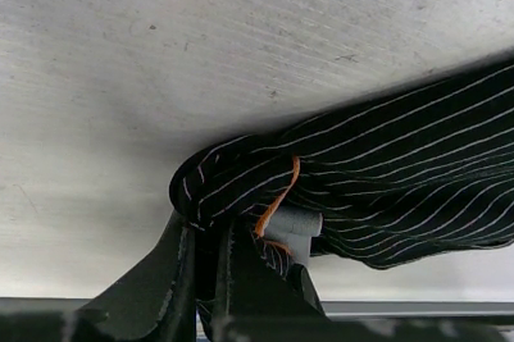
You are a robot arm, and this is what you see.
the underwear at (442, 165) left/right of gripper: Right.
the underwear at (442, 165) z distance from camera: 5.8 inches.
